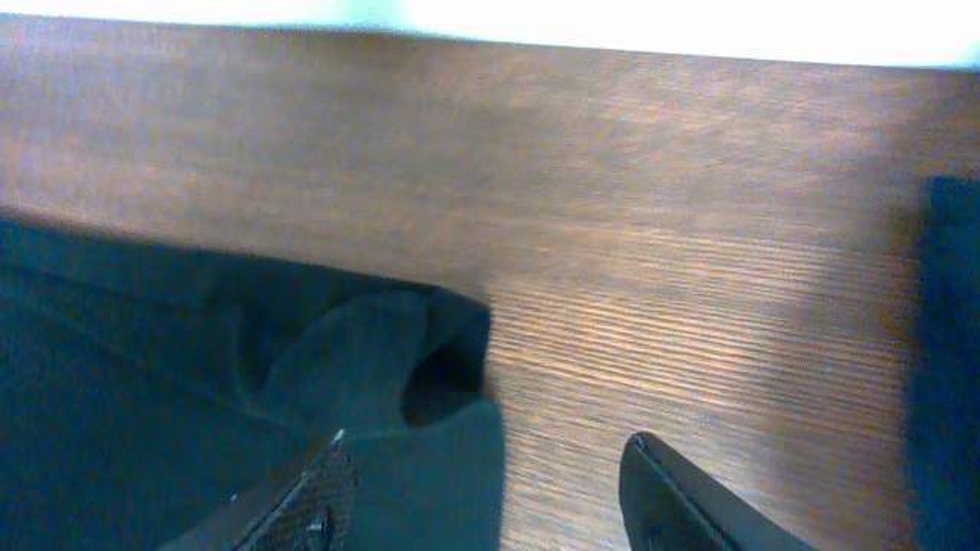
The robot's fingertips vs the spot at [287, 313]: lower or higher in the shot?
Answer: lower
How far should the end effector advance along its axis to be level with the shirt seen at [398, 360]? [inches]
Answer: 3.4 in
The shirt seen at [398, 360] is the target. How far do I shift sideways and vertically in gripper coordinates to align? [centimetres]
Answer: 3.4 cm left, 3.8 cm down
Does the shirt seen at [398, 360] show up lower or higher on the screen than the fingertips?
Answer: higher
